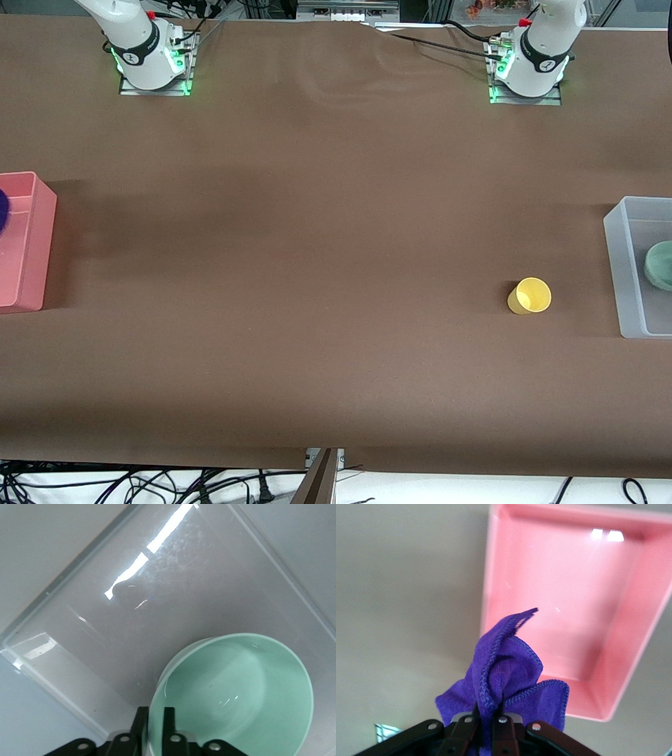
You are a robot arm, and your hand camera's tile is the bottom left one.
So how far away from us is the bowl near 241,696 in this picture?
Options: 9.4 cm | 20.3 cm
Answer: 20.3 cm
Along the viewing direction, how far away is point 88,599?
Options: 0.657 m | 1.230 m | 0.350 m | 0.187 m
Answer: 0.187 m
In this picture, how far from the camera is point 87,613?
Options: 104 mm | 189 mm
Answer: 189 mm
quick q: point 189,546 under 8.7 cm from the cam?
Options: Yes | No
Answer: No
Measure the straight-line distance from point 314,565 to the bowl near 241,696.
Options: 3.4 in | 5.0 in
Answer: 5.0 in
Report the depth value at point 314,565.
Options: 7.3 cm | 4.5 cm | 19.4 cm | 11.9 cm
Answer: 19.4 cm
